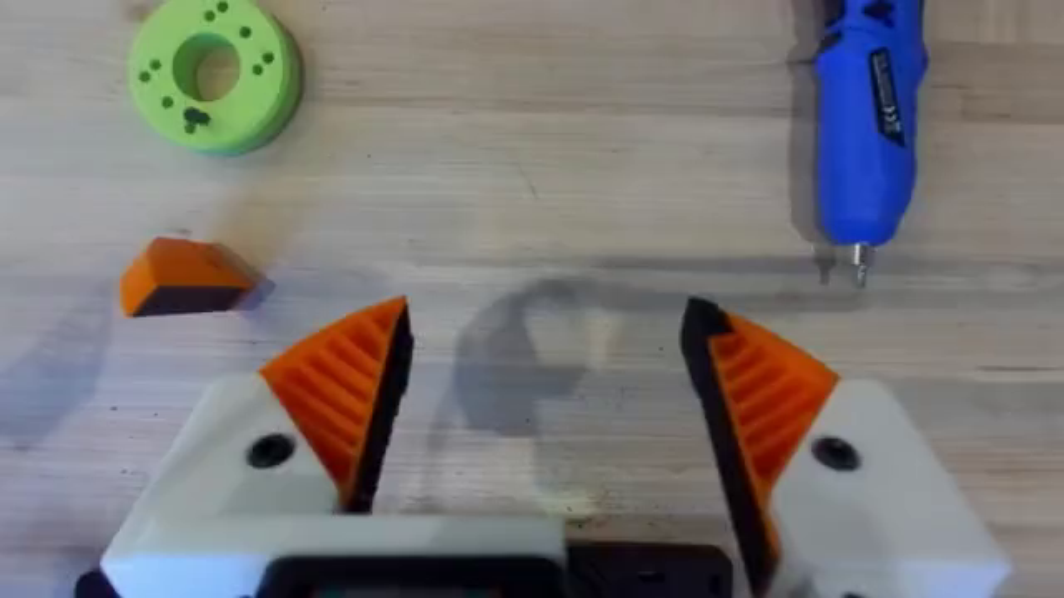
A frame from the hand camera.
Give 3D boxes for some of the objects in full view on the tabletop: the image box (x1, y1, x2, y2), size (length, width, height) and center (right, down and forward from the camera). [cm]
orange plastic block: [120, 238, 254, 317], [3.5, 2.9, 8.7], [-16.9, -1.1, 30.8] cm

